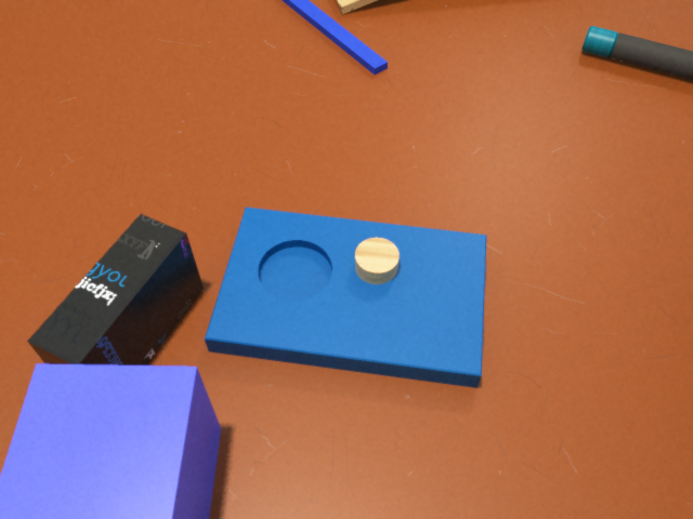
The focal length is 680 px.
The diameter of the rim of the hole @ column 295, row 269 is 2.8cm.
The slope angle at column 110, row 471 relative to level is 0°.
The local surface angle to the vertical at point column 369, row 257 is 90°.
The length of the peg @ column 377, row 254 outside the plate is 0.7cm.
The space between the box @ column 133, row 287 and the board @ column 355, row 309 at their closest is 0.9cm.
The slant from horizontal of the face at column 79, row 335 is 0°.
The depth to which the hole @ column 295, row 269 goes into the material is 0.4cm.
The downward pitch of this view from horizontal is 54°.
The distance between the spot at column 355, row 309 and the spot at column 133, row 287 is 7.7cm.
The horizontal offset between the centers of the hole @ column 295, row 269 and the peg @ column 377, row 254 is 3.0cm.
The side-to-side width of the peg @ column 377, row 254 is 1.6cm.
